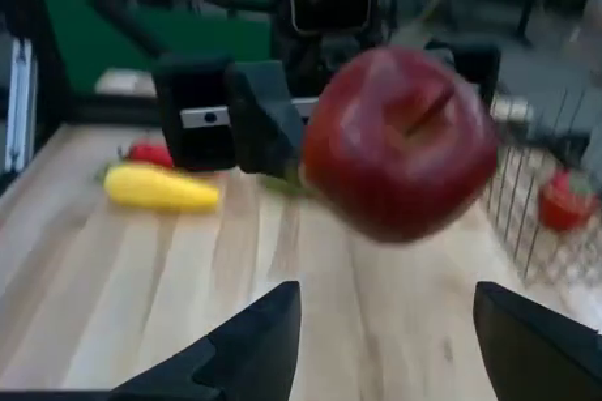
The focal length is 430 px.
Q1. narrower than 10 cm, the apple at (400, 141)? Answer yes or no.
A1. yes

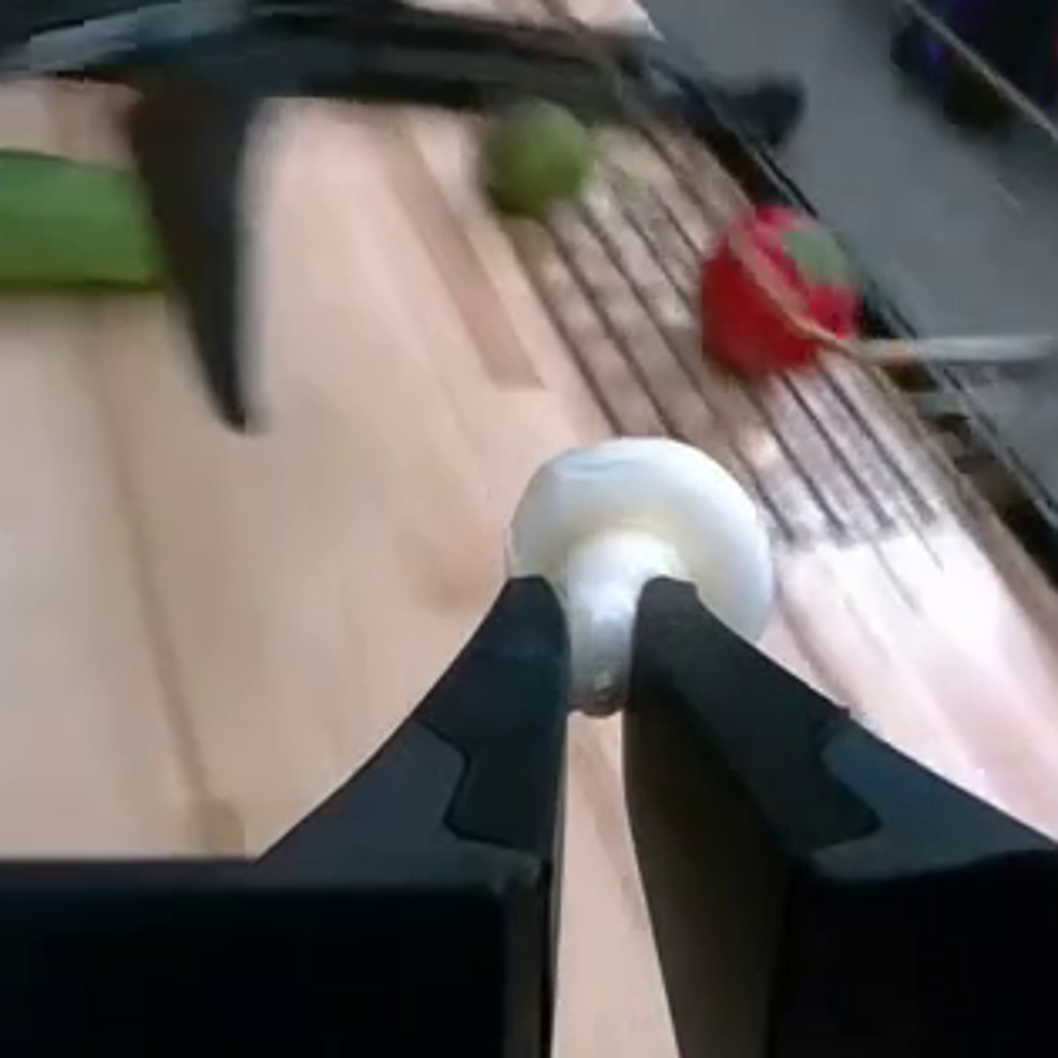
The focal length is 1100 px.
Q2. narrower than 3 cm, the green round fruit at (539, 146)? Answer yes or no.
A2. no

